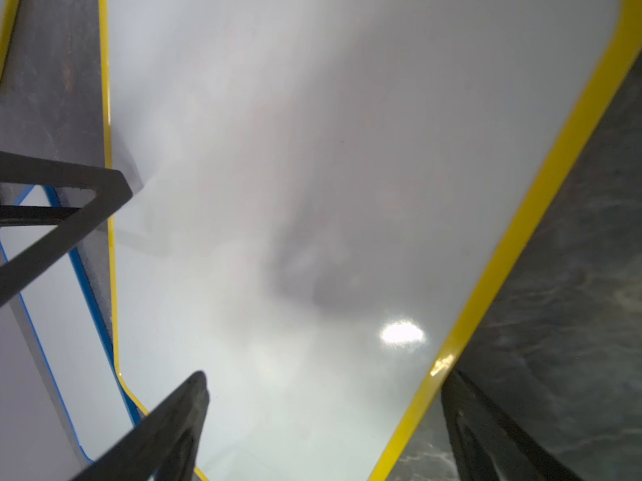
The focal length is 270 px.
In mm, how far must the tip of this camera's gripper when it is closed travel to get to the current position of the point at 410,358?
34

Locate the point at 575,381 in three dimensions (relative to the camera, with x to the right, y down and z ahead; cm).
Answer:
(7.5, 3.9, 8.0)

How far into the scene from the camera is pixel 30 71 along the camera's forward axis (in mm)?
212

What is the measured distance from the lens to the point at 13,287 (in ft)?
0.37

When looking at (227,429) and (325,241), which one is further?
(227,429)

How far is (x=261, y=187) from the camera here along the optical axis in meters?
0.12

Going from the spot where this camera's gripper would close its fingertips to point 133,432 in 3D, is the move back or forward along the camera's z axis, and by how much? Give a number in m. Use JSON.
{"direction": "back", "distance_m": 0.026}

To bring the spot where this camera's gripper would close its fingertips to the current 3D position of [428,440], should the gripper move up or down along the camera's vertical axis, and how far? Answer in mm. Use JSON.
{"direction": "down", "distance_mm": 26}

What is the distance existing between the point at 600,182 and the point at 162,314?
22.4 centimetres

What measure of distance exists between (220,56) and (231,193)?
5.4 centimetres

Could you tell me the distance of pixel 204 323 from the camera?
16.5 cm

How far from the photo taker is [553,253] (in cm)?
7.5

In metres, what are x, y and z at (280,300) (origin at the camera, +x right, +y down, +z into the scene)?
(-0.020, 0.027, 0.131)

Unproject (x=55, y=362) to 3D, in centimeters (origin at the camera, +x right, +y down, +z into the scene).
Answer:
(-33.4, 14.3, 34.7)

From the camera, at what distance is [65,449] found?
420 millimetres

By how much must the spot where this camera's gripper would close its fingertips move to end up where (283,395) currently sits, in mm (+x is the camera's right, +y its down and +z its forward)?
(-22, 28, 49)

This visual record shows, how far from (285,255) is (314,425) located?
83mm

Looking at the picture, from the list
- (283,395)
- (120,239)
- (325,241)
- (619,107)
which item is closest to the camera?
(619,107)

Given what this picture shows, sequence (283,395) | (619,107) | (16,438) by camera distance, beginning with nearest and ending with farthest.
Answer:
(619,107) < (283,395) < (16,438)

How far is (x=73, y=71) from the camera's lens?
0.18 m

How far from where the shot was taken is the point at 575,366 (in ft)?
0.26

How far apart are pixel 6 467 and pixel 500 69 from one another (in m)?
0.65

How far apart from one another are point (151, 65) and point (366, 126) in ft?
0.40

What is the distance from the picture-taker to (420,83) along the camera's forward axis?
0.266 ft

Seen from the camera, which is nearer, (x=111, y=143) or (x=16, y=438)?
(x=111, y=143)

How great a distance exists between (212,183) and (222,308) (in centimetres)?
6.5

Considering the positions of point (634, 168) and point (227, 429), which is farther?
point (227, 429)
